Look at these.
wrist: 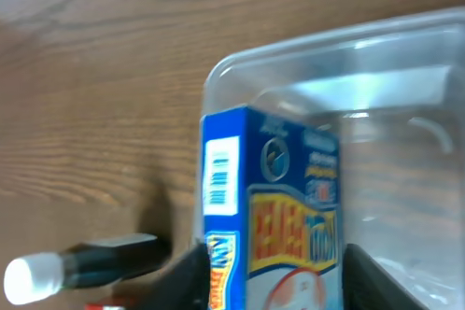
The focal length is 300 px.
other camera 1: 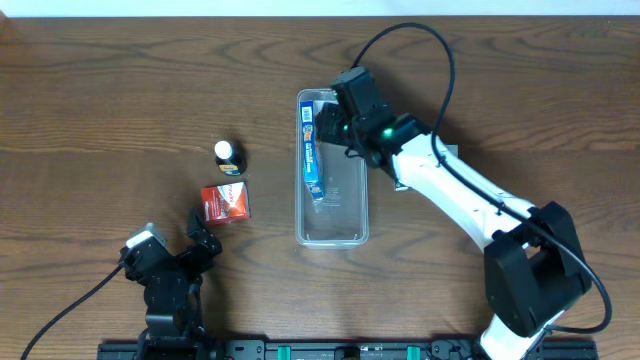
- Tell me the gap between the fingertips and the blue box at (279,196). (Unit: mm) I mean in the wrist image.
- About 61 millimeters
